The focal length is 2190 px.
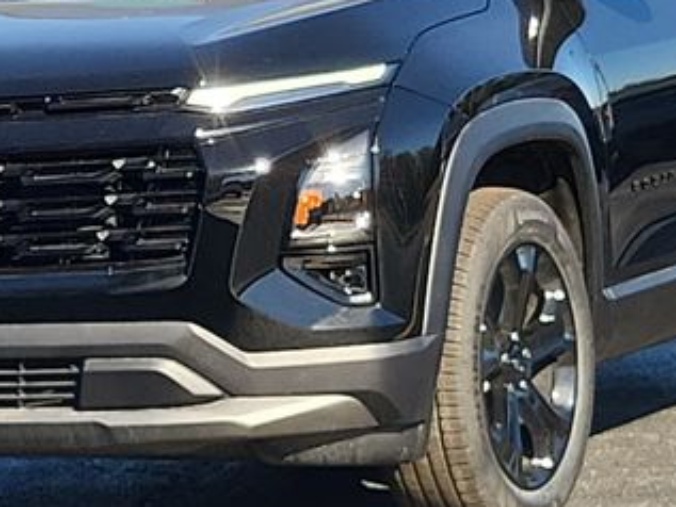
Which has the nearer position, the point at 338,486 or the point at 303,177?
the point at 303,177

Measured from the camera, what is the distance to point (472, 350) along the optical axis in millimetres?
4833

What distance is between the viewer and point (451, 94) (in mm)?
4780

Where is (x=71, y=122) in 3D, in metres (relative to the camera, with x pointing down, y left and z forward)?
(-0.27, 0.55, 4.47)

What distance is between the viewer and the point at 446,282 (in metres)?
4.73

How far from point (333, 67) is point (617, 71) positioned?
1.14m

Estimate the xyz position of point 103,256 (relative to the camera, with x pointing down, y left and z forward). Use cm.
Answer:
(1, 48, 447)

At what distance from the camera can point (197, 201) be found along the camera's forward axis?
4.42 metres

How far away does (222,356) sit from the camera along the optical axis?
14.6 ft

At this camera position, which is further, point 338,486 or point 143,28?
point 338,486

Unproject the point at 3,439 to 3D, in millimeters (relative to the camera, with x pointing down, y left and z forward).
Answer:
(388, 697, 4565)

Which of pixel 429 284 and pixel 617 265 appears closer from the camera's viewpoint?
pixel 429 284

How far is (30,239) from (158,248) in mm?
275

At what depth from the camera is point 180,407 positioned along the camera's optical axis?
14.7ft

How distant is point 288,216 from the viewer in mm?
4457

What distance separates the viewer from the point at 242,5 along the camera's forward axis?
5023 mm

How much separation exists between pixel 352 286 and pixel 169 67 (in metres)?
0.59

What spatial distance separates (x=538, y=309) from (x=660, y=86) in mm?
790

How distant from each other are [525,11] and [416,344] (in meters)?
1.02

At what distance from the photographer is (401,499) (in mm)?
5018

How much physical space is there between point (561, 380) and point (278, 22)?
3.94ft
